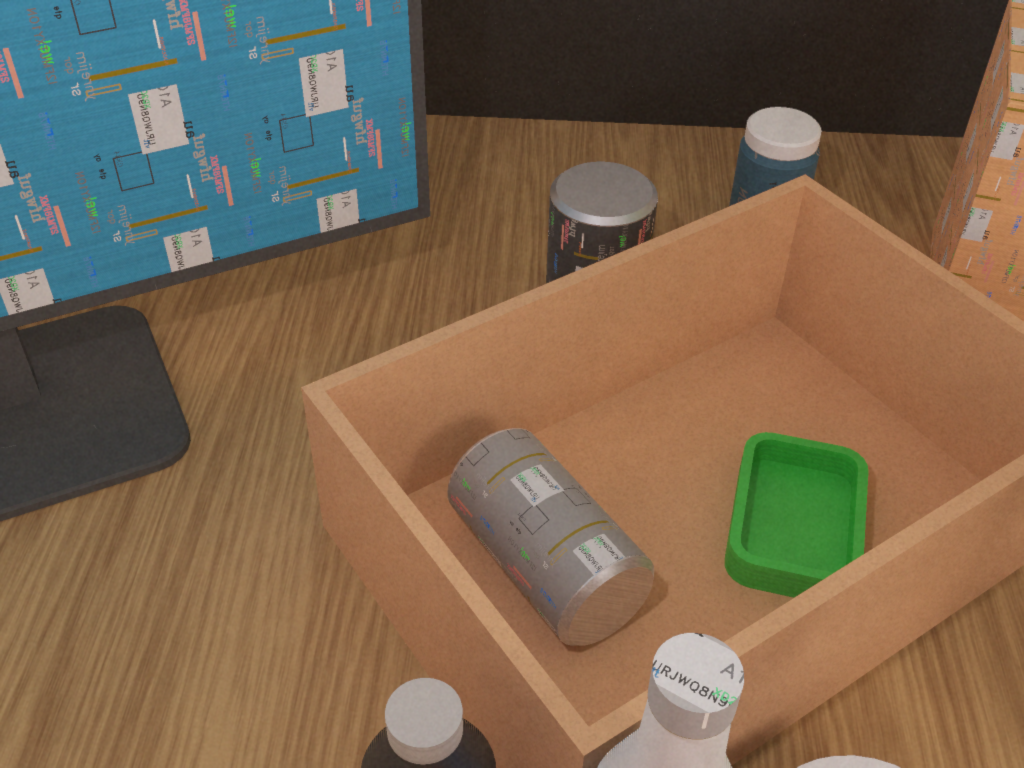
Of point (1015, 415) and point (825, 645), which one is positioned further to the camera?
point (1015, 415)

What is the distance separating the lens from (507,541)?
25.23 inches

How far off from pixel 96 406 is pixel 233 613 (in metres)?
0.196

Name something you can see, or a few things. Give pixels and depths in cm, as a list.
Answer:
- tray [795,513]: 71.6 cm

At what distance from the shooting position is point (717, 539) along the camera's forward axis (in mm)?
704

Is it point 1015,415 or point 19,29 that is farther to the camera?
point 1015,415

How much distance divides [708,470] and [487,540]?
17.0 cm

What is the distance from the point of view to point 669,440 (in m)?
0.763

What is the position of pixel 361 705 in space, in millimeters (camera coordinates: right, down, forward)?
(-82, 175, 623)

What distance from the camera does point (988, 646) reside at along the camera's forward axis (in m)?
0.656

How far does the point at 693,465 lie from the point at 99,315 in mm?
439

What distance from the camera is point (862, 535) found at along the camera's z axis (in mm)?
679

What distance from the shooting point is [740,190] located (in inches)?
35.08

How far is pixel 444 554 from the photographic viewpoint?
1.798ft

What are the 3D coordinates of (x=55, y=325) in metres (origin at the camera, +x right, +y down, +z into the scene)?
(-0.329, -0.042, 0.827)

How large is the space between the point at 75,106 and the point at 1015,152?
1.844ft

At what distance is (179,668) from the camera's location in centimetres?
63.8
